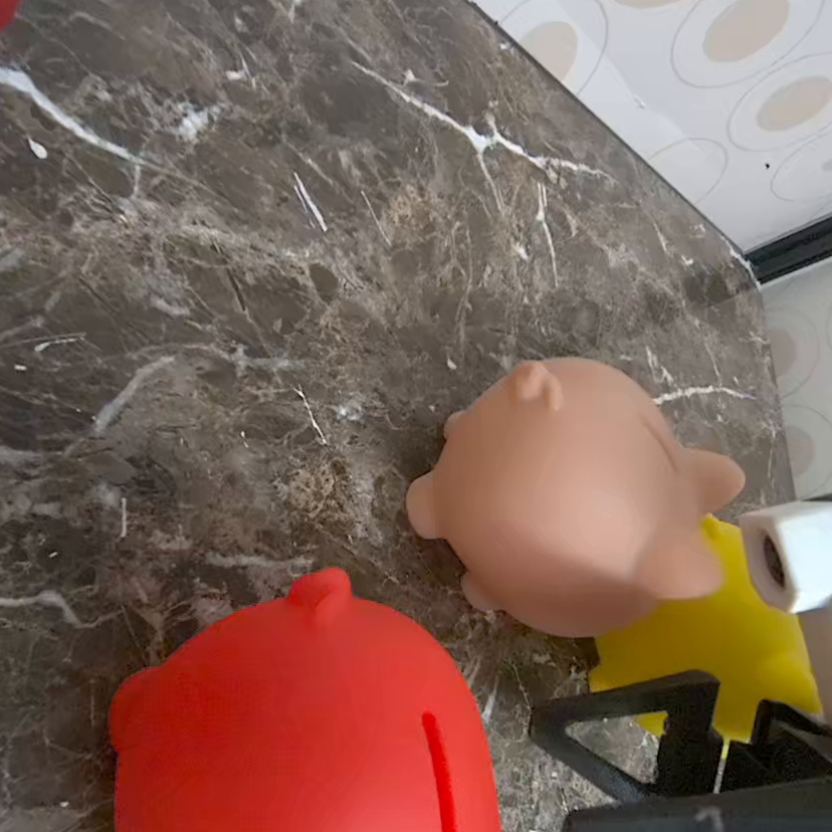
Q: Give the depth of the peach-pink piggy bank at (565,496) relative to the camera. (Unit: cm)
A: Somewhere near 26.8 centimeters.
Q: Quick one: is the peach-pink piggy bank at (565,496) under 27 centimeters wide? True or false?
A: True.
